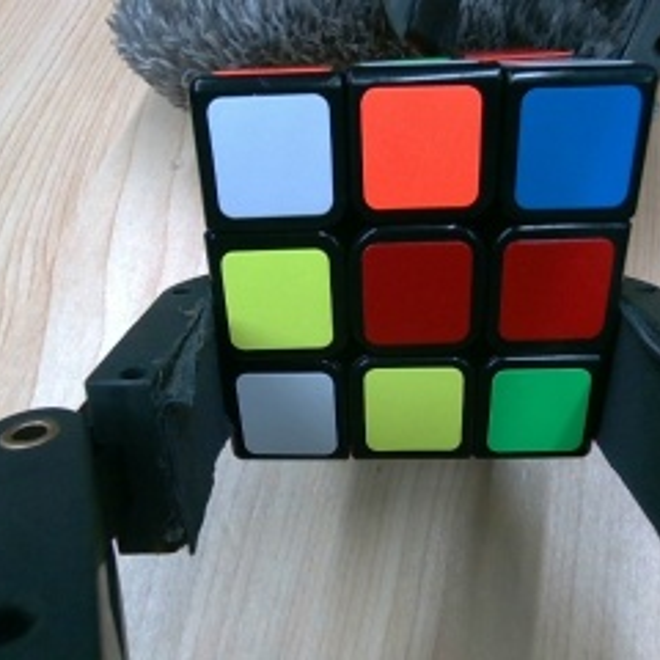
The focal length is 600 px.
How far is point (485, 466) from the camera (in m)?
0.133
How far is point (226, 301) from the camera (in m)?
0.087
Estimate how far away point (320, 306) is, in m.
0.086
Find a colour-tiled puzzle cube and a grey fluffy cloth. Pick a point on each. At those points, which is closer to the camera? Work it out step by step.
Colour-tiled puzzle cube: at (422, 185), depth ≈ 7.8 cm
Grey fluffy cloth: at (185, 37), depth ≈ 14.9 cm
Compare the depths: 7.8 < 14.9
Closer: colour-tiled puzzle cube
